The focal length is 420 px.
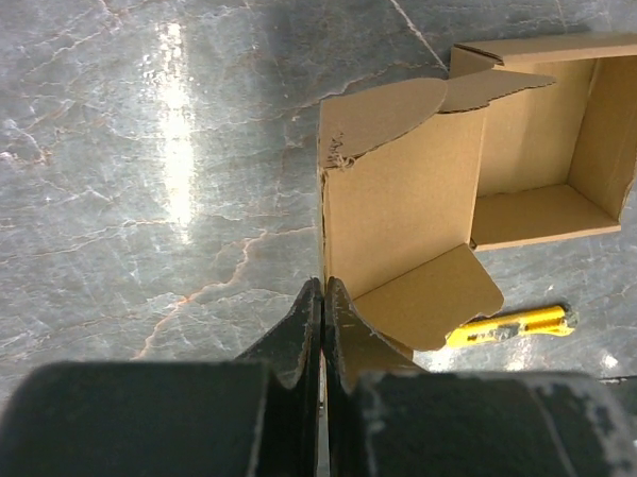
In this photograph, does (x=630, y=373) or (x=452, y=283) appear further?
(x=630, y=373)

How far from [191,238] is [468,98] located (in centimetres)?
20.1

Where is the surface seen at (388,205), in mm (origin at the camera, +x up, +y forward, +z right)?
(16, 198, 34)

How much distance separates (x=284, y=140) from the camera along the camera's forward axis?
262 millimetres

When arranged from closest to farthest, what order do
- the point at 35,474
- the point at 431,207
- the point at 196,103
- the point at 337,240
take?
the point at 35,474 → the point at 337,240 → the point at 431,207 → the point at 196,103

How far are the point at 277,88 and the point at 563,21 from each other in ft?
0.604

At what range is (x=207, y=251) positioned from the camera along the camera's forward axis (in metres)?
0.291

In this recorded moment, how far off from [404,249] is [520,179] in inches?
5.03

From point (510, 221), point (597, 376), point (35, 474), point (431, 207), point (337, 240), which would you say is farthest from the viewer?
point (597, 376)

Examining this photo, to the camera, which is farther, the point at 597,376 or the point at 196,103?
the point at 597,376

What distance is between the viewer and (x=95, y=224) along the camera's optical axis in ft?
0.881

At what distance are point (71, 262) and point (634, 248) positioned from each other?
450 millimetres

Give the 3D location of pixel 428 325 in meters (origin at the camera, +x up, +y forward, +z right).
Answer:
(-0.042, 0.200, 0.053)

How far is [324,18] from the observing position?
9.14 inches

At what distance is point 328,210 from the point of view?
0.178 m

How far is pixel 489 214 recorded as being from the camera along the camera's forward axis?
27.2 centimetres

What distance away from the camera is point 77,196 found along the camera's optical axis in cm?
25.8

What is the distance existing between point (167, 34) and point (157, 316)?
191 mm

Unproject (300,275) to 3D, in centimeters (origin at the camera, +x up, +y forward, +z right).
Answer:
(-2.8, 31.3, -1.3)

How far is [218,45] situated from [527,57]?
0.162 meters

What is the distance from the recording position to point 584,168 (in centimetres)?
27.6

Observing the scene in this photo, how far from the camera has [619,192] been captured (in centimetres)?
25.4

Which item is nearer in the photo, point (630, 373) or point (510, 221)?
point (510, 221)
